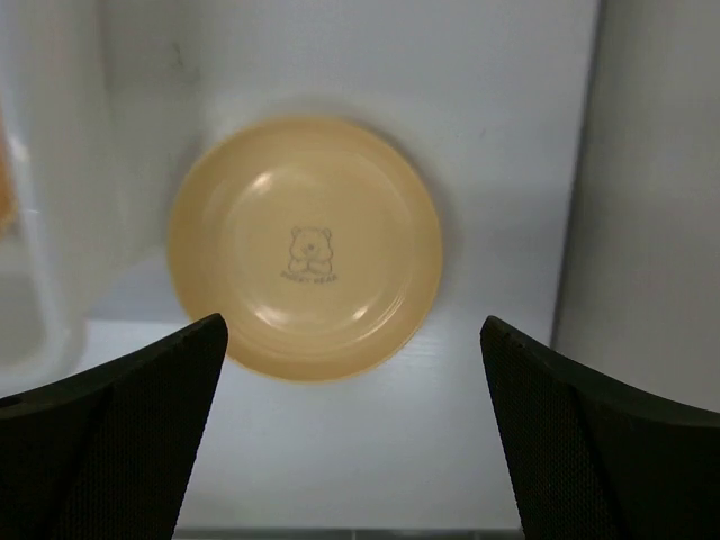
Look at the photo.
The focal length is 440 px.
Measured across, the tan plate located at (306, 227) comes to 8.3 inches.
